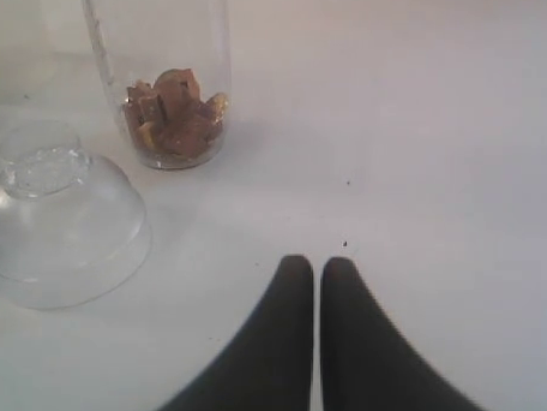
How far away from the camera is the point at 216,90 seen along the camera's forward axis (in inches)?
15.24

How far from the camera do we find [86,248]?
0.323 metres

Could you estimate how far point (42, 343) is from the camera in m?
0.314

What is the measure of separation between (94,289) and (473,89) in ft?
1.114

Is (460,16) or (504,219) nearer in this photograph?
(504,219)

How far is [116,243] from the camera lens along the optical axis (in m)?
0.335

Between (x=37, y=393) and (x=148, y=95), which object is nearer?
(x=37, y=393)

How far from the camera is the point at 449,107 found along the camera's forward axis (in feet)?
1.530

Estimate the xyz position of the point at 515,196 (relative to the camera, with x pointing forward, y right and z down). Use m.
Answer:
(0.382, 0.159, -0.006)

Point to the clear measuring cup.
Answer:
[156, 40]

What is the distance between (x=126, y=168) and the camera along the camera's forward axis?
42.1 centimetres

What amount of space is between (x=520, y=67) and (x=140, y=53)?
0.342 meters

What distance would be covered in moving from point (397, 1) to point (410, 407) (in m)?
0.628

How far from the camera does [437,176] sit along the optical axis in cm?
40.1

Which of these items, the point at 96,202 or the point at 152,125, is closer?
the point at 96,202

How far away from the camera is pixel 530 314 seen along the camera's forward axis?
313 millimetres

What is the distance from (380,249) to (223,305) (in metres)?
0.098

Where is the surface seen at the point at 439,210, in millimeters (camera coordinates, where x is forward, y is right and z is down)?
(375, 107, 4)
